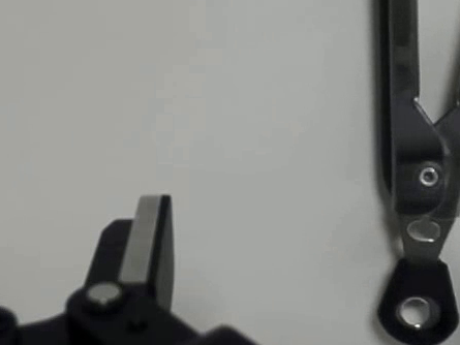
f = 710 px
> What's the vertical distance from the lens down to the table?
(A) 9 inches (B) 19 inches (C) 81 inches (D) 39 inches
A
